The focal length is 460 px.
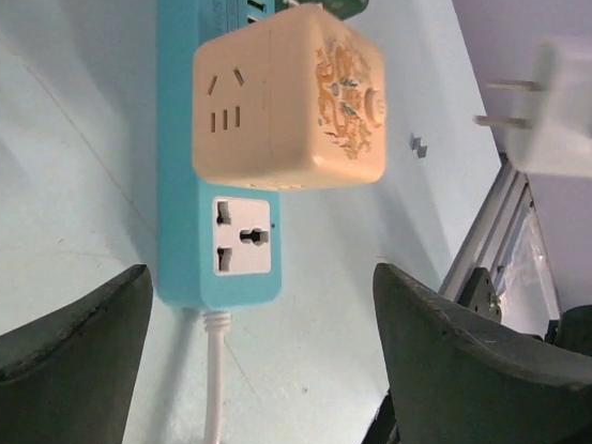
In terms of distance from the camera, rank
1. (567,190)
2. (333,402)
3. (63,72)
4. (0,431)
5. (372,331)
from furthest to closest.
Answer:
(567,190) > (372,331) > (333,402) > (63,72) > (0,431)

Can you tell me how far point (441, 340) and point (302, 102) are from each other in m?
0.085

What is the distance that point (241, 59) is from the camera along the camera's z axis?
16.1 cm

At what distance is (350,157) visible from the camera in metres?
0.160

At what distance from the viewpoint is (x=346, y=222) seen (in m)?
0.314

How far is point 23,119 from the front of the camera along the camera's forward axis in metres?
0.164

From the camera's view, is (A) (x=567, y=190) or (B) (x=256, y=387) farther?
(A) (x=567, y=190)

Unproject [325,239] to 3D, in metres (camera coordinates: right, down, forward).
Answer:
(0.019, 0.011, 0.295)

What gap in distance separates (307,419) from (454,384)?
0.668 feet

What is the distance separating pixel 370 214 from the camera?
338 millimetres

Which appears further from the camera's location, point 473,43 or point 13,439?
point 473,43

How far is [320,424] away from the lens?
0.917 feet

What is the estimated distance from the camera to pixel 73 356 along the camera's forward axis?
0.282ft

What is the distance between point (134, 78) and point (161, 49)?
0.020 meters

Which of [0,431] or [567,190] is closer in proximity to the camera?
[0,431]

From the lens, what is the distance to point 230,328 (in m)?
0.232

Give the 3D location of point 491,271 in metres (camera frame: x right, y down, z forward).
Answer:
(0.209, 0.053, 0.503)

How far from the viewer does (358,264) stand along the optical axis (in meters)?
0.321

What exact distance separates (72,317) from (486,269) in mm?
444

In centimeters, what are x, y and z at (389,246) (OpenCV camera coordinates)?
(7.0, 1.9, 35.4)

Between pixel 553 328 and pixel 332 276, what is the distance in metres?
0.203

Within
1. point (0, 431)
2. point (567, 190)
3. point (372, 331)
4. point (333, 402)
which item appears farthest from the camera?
point (567, 190)

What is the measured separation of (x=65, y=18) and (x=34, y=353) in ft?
0.503
